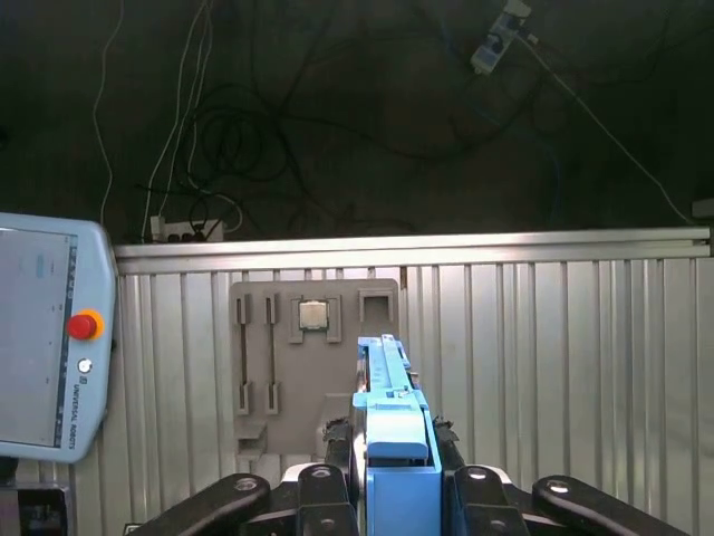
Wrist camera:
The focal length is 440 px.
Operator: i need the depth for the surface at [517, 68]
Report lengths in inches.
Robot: 52.8 in.
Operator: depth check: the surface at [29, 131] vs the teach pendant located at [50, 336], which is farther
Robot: The surface at [29, 131].
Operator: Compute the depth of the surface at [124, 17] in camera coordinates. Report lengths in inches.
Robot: 55.0 in.
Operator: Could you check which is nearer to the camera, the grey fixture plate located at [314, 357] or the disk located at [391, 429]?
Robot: The disk.
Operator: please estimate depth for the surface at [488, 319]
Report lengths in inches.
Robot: 21.7 in.
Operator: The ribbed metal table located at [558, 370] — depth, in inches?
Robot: 21.6 in.
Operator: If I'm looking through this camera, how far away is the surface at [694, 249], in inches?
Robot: 21.4 in.
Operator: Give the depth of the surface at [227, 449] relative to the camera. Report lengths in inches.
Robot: 22.2 in.
